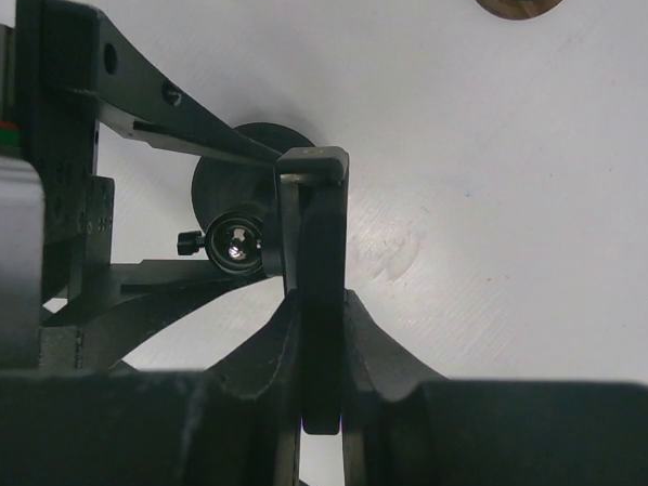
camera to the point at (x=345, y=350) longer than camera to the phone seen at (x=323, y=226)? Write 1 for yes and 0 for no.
0

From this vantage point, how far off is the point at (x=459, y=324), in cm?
Roughly 37.5 cm.

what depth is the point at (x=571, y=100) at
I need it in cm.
34.0 cm from the camera.

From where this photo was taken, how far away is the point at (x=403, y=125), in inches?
Depth: 13.3 in.

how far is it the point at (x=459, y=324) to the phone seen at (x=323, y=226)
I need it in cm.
About 29.6 cm, straight-line.

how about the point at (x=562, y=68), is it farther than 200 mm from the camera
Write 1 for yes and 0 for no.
1

